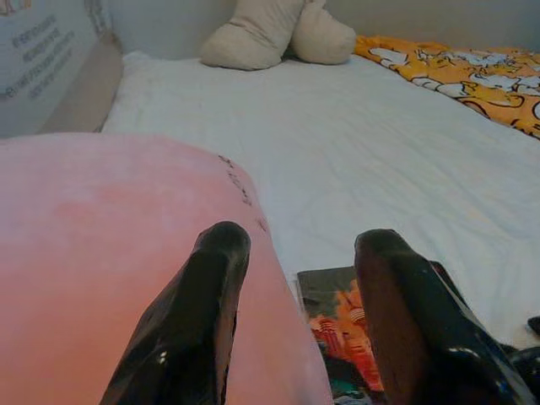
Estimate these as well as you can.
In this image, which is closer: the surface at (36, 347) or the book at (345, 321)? The surface at (36, 347)
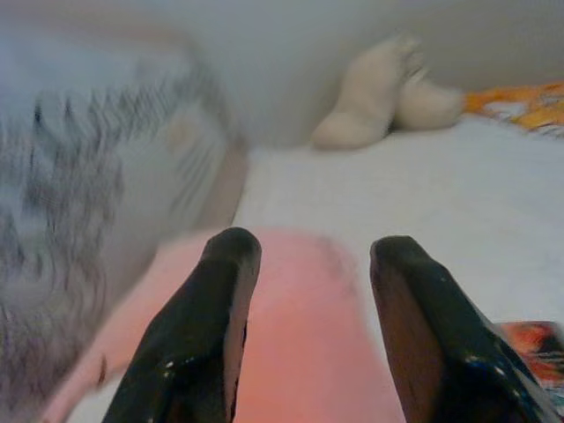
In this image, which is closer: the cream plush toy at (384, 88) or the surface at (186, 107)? The surface at (186, 107)
